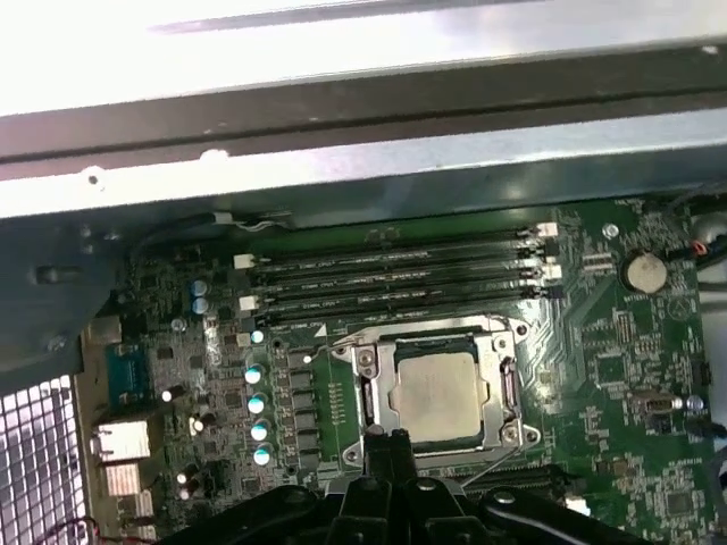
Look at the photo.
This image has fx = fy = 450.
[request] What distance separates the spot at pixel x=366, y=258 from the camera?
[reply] 0.231 m
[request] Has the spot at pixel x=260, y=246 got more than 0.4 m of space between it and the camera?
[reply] No
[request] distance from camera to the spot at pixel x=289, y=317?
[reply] 0.230 m
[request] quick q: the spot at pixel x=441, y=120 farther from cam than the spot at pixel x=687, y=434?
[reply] No
